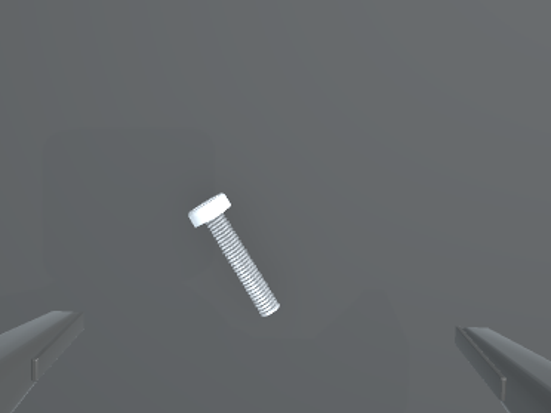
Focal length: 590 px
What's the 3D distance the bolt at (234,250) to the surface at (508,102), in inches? About 4.6 inches apart.
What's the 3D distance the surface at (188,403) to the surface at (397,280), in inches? About 3.6 inches apart.
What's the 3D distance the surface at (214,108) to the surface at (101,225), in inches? About 2.4 inches apart.
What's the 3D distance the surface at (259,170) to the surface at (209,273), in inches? About 1.7 inches apart.
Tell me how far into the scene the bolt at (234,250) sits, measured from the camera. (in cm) The depth is 21.2 centimeters.
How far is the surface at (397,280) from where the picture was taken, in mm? The surface at (397,280) sits about 228 millimeters away.
